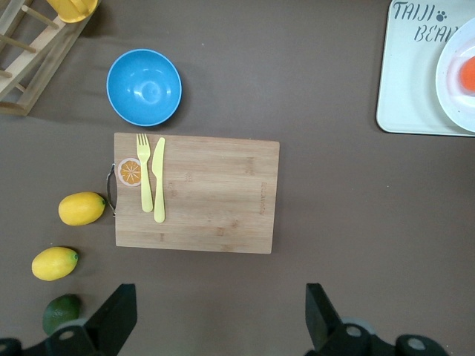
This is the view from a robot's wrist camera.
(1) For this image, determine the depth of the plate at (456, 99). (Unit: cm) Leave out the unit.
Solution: 58.1
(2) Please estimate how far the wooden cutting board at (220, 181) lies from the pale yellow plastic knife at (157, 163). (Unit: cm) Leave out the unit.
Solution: 13.0
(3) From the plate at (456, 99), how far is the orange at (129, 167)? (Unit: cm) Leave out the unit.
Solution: 67.7
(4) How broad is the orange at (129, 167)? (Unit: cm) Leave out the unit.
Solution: 4.5
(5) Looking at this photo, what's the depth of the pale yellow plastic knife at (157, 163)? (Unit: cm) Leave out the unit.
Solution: 57.6
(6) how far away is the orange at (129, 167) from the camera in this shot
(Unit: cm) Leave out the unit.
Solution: 57.6
